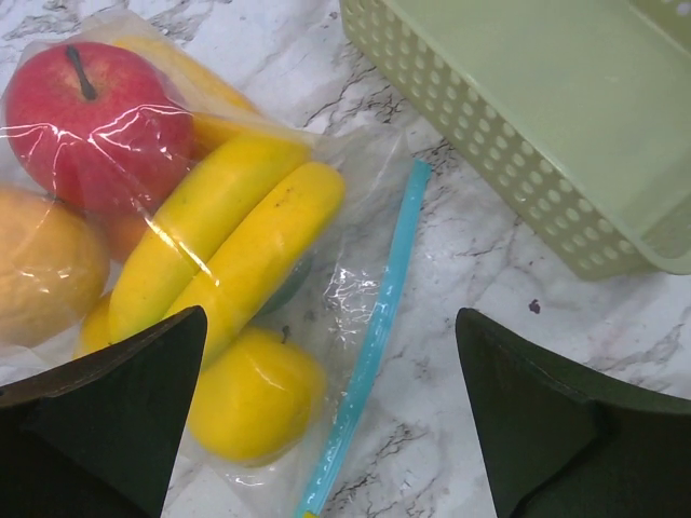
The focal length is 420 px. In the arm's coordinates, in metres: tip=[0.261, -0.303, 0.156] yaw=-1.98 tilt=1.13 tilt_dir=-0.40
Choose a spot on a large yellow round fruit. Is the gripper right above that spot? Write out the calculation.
Large yellow round fruit: at (54, 259)
Where the gripper would land: (342, 345)
Offset right in the picture ≈ -0.126 m
Offset up in the picture ≈ 0.030 m
Picture right, in the arm's axes = (cos(yaw), sin(yaw)) = (cos(-1.98), sin(-1.98)) = (-0.398, -0.917)
Picture up, in the arm's axes = (-sin(yaw), cos(yaw)) = (0.917, -0.398)
Move = offset right · picture right + offset up · picture up = -0.126 · (-0.398, -0.917) + 0.030 · (0.917, -0.398) = (0.078, 0.104) m
Goal = tip + move = (0.261, -0.303) + (0.078, 0.104) = (0.339, -0.199) m
Length of the move = √(0.078² + 0.104²) = 0.130 m
Lined up (within 0.02 m)? 0.130 ≥ 0.02, so no
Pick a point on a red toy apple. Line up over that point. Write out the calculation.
Red toy apple: at (97, 132)
Where the gripper would land: (342, 345)
Offset right in the picture ≈ -0.096 m
Offset up in the picture ≈ 0.075 m
Picture right, in the arm's axes = (cos(yaw), sin(yaw)) = (cos(-1.98), sin(-1.98)) = (-0.398, -0.917)
Picture up, in the arm's axes = (-sin(yaw), cos(yaw)) = (0.917, -0.398)
Move = offset right · picture right + offset up · picture up = -0.096 · (-0.398, -0.917) + 0.075 · (0.917, -0.398) = (0.107, 0.058) m
Goal = tip + move = (0.261, -0.303) + (0.107, 0.058) = (0.368, -0.245) m
Length of the move = √(0.107² + 0.058²) = 0.122 m
Lined up before moving (within 0.02 m)? 0.122 ≥ 0.02, so no
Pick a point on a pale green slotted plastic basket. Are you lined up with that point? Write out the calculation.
Pale green slotted plastic basket: at (559, 96)
Where the gripper would land: (342, 345)
Offset right in the picture ≈ 0.165 m
Offset up in the picture ≈ 0.186 m
Picture right, in the arm's axes = (cos(yaw), sin(yaw)) = (cos(-1.98), sin(-1.98)) = (-0.398, -0.917)
Picture up, in the arm's axes = (-sin(yaw), cos(yaw)) = (0.917, -0.398)
Move = offset right · picture right + offset up · picture up = 0.165 · (-0.398, -0.917) + 0.186 · (0.917, -0.398) = (0.105, -0.225) m
Goal = tip + move = (0.261, -0.303) + (0.105, -0.225) = (0.366, -0.528) m
Length of the move = √(0.105² + (-0.225)²) = 0.248 m
Lined up (within 0.02 m)? 0.248 ≥ 0.02, so no
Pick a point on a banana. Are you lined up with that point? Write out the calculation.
Banana: at (231, 180)
Where the gripper would land: (342, 345)
Offset right in the picture ≈ -0.052 m
Offset up in the picture ≈ 0.073 m
Picture right, in the arm's axes = (cos(yaw), sin(yaw)) = (cos(-1.98), sin(-1.98)) = (-0.398, -0.917)
Picture up, in the arm's axes = (-sin(yaw), cos(yaw)) = (0.917, -0.398)
Move = offset right · picture right + offset up · picture up = -0.052 · (-0.398, -0.917) + 0.073 · (0.917, -0.398) = (0.088, 0.019) m
Goal = tip + move = (0.261, -0.303) + (0.088, 0.019) = (0.349, -0.284) m
Length of the move = √(0.088² + 0.019²) = 0.090 m
Lined up (within 0.02 m)? 0.090 ≥ 0.02, so no
